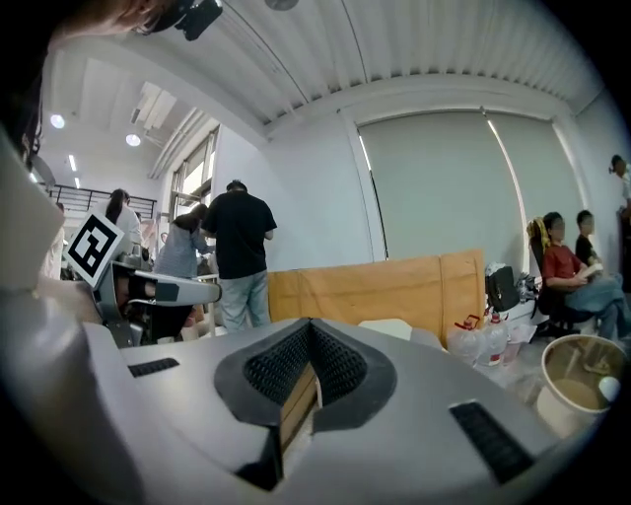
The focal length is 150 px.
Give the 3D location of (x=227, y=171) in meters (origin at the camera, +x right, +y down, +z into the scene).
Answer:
(-1.370, -1.230, 2.019)

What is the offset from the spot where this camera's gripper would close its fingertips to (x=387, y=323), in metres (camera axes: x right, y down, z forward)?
(0.572, 0.514, 0.890)

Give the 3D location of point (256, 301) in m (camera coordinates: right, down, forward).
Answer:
(-0.446, 0.415, 1.094)

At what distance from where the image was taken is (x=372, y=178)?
1.367m

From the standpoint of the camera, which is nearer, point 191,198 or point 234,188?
point 234,188

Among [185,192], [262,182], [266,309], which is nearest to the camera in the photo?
[266,309]

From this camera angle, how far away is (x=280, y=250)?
1.572m

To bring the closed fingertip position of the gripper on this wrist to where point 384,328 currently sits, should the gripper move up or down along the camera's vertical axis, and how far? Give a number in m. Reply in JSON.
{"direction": "down", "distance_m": 0.548}

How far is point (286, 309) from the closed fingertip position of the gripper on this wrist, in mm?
1453

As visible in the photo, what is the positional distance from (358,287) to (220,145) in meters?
3.251

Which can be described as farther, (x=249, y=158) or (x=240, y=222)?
(x=249, y=158)

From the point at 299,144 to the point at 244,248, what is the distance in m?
1.342

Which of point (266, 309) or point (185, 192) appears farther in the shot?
point (185, 192)

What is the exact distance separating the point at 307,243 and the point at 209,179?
9.272 ft

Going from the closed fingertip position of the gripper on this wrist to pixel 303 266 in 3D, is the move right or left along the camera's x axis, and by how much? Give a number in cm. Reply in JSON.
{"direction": "left", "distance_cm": 9.7}

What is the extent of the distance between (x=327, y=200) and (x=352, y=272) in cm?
70.7

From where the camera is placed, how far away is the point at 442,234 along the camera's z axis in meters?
1.110

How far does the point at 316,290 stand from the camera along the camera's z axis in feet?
4.295

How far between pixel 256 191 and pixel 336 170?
39.92 inches

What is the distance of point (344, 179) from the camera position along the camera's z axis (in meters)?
1.319

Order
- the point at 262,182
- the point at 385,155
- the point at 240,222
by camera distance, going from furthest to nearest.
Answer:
1. the point at 262,182
2. the point at 385,155
3. the point at 240,222

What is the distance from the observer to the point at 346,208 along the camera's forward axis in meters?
1.313

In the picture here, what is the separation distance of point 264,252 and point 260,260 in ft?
0.362

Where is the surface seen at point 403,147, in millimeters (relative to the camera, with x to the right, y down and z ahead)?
(931, -1045, 1228)

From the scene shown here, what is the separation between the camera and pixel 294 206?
1521 mm

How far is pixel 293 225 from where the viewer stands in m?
1.519

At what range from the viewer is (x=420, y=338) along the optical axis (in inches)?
31.94
